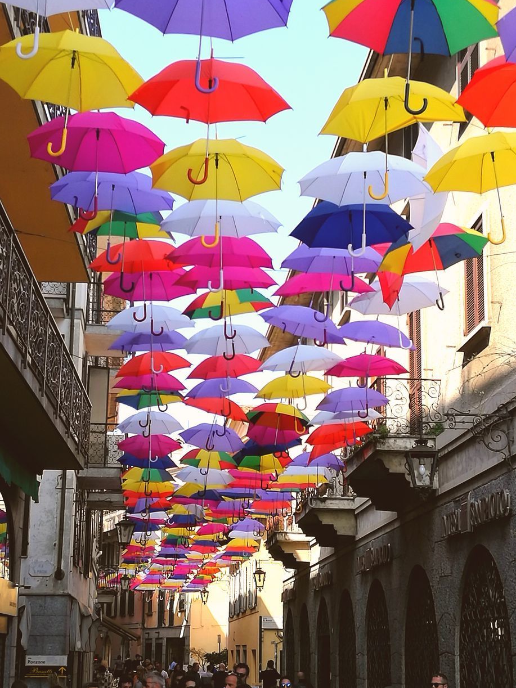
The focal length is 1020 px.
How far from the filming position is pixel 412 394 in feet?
60.9

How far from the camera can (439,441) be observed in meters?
16.8

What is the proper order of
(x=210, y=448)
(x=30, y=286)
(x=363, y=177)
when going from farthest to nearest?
(x=210, y=448) → (x=30, y=286) → (x=363, y=177)

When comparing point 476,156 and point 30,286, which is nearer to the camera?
point 476,156

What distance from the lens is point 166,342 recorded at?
627 inches

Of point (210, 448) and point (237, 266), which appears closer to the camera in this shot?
point (237, 266)

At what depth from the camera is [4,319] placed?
10.4 metres

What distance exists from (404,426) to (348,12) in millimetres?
10079

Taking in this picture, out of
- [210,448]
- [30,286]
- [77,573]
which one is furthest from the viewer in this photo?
[77,573]

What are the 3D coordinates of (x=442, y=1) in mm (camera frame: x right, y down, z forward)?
(1426, -2643, 7910)

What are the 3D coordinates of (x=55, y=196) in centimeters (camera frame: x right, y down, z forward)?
(-221, -162, 1120)

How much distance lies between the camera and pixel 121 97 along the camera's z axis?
9.00m

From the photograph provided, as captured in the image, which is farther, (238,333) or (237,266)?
(238,333)

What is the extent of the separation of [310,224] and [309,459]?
443 inches

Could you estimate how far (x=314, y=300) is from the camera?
30934mm

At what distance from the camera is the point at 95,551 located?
123ft

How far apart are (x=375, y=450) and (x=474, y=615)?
3292 mm

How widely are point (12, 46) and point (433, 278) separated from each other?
9.84 meters

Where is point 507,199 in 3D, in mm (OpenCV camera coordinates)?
(3440, -1988, 14125)

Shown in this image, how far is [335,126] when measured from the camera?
9.16 metres

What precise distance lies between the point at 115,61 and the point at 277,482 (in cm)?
1647

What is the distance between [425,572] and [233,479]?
837 centimetres

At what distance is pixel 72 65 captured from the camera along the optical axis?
28.9 ft
